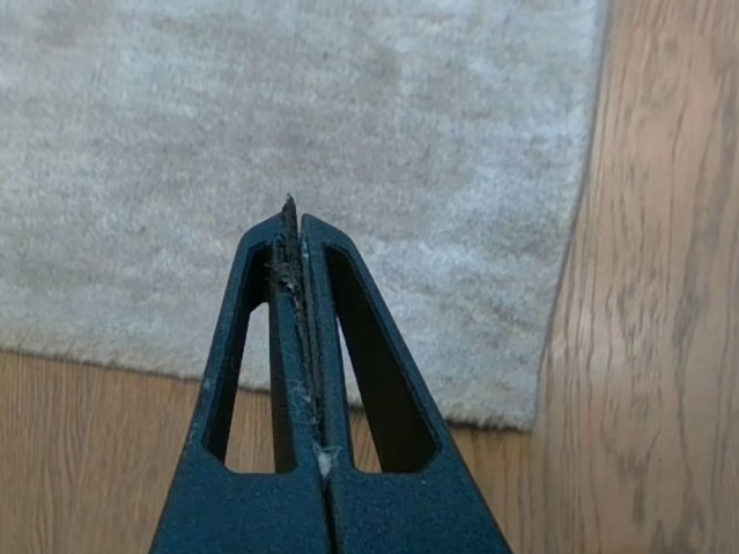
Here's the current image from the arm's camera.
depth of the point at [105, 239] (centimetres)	59
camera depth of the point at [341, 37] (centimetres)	62
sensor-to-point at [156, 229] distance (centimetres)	59
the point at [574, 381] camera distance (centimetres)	65
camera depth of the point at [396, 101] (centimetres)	63
